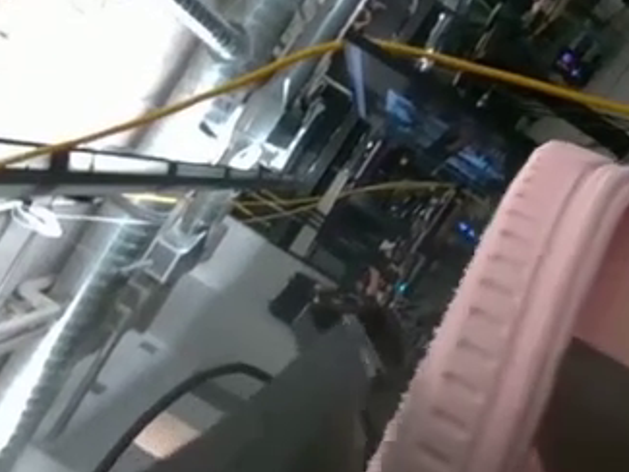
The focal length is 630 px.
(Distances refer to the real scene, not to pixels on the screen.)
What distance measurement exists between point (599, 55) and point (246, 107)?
3.09 metres

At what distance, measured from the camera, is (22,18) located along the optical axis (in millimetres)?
2877

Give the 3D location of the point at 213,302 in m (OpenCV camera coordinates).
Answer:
(-0.811, 0.550, 5.320)

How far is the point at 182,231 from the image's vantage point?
5.24m

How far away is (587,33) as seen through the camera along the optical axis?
17.199 ft

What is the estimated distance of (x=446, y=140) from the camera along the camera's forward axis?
991mm

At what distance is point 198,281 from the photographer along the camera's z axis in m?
5.34

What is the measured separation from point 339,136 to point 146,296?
2.05 m

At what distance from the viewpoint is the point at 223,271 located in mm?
5334

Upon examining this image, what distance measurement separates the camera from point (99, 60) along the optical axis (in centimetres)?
344.1

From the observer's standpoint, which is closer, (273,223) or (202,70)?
(202,70)

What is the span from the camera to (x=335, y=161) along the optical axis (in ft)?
17.09

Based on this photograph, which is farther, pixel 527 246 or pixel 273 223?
pixel 273 223

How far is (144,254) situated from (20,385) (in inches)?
49.33

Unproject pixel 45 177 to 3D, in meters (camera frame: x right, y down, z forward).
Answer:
(-1.069, -0.238, 2.664)

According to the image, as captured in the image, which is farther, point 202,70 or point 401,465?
point 202,70

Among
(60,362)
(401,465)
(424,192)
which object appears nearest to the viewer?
(401,465)

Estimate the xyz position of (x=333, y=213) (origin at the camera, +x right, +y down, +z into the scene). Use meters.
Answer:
(0.170, -0.180, 5.091)

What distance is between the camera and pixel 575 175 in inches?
3.79

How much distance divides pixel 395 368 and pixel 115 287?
16.309 feet

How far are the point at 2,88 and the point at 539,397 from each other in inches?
130.33

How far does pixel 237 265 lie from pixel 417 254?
1.84 m

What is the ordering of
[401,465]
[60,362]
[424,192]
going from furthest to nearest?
[60,362]
[424,192]
[401,465]
